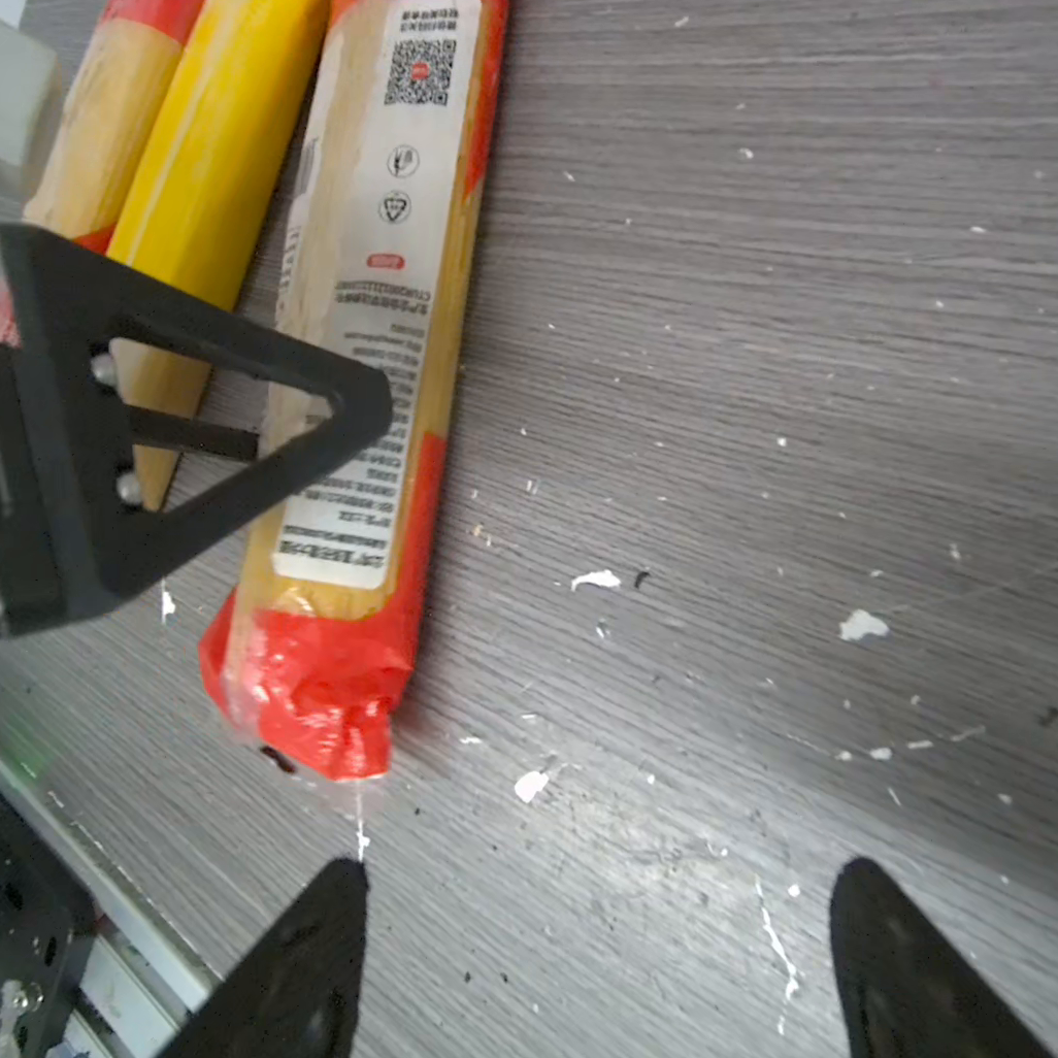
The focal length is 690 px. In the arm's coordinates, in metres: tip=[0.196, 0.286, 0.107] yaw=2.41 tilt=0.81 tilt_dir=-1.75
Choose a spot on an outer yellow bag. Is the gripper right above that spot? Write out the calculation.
Outer yellow bag: pixel (197, 203)
Going straight down, the gripper lands at: (781, 776)
Gap right in the image ≈ -0.213 m
Gap up in the image ≈ 0.195 m
Image right, in the arm's axes = (cos(yaw), sin(yaw)) = (cos(2.41), sin(2.41)) = (-0.744, 0.668)
Image up, in the arm's axes = (-sin(yaw), cos(yaw)) = (-0.668, -0.744)
Move = gap right × image right + gap up × image up = -0.213 × (-0.744, 0.668) + 0.195 × (-0.668, -0.744) = (0.028, -0.287) m
Goal = tip + move = (0.196, 0.286) + (0.028, -0.287) = (0.224, -0.001) m
Length of the move = √(0.028² + (-0.287)²) = 0.288 m
Lined up (within 0.02 m)? 0.288 ≥ 0.02, so no
